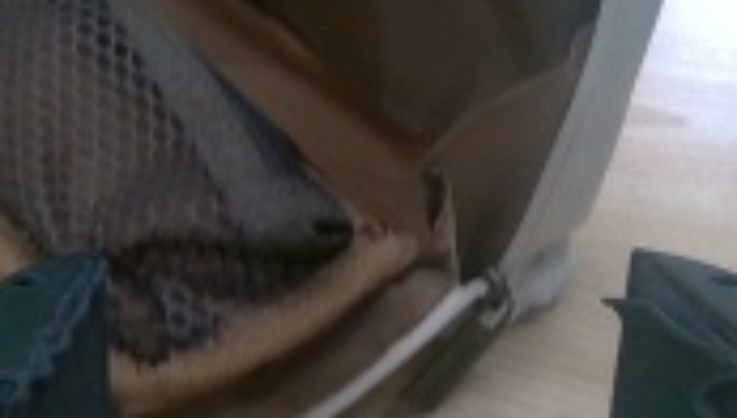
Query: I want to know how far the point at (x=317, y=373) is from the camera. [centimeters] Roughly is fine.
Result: 16 centimeters
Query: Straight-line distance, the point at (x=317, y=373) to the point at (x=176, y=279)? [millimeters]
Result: 30 millimeters
